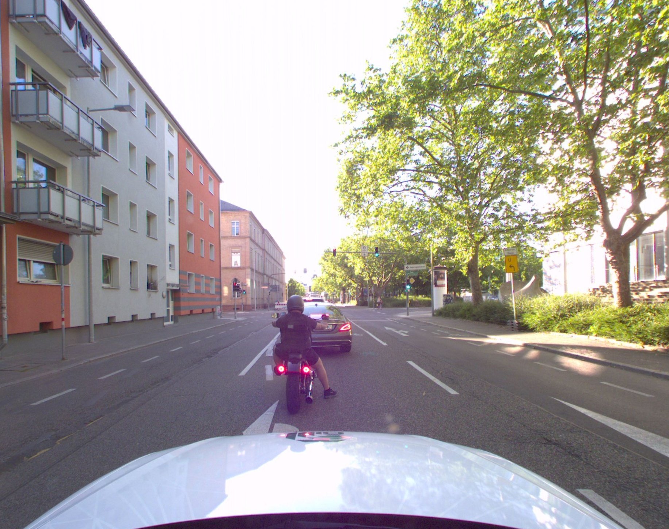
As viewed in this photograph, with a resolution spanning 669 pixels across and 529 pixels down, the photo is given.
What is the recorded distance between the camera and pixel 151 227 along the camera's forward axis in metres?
18.7

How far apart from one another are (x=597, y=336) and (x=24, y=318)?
17.4m

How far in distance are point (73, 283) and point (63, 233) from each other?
1.73 meters

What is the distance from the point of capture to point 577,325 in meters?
12.4

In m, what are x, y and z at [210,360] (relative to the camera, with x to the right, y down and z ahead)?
(-3.30, 2.51, 8.96)

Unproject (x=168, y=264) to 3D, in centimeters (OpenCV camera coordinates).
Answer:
(-977, 2, 2013)

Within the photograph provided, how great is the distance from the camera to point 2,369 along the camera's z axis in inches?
307

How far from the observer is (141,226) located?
56.2ft

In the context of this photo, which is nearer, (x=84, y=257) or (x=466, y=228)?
(x=84, y=257)

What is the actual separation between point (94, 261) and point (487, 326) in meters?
17.4

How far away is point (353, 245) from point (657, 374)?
4720 centimetres

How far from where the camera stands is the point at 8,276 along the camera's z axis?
9.23m

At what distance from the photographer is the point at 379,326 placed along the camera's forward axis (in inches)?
762

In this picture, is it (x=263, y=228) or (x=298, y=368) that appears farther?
(x=263, y=228)

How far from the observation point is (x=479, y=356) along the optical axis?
939 centimetres

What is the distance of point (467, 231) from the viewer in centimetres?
1960

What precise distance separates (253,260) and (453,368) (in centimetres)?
4592

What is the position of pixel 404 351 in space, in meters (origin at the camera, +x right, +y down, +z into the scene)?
(1.97, 2.48, 10.20)

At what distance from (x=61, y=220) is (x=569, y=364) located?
45.9ft

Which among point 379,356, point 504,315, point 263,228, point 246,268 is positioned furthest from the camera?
point 263,228

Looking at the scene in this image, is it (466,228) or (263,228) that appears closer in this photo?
(466,228)

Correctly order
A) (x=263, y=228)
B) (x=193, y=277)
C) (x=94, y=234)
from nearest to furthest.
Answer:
(x=94, y=234), (x=193, y=277), (x=263, y=228)

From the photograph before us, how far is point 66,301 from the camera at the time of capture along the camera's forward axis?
11.4 m
